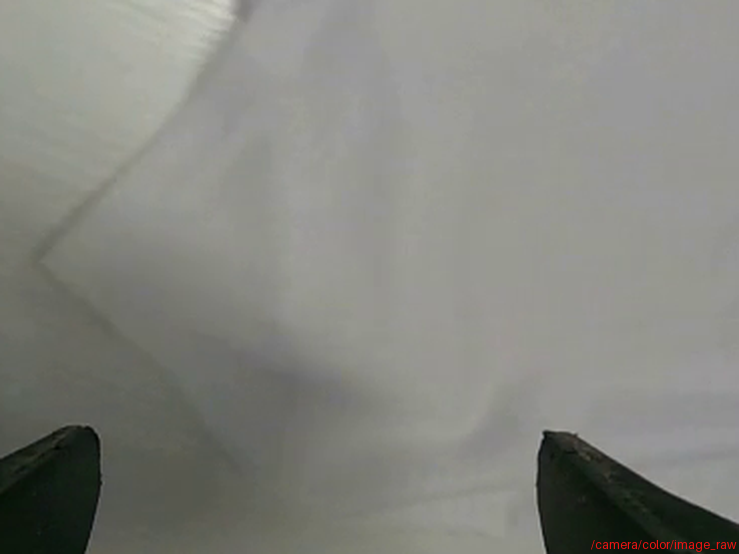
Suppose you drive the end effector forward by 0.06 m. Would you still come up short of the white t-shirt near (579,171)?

Yes

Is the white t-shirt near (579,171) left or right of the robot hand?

Right

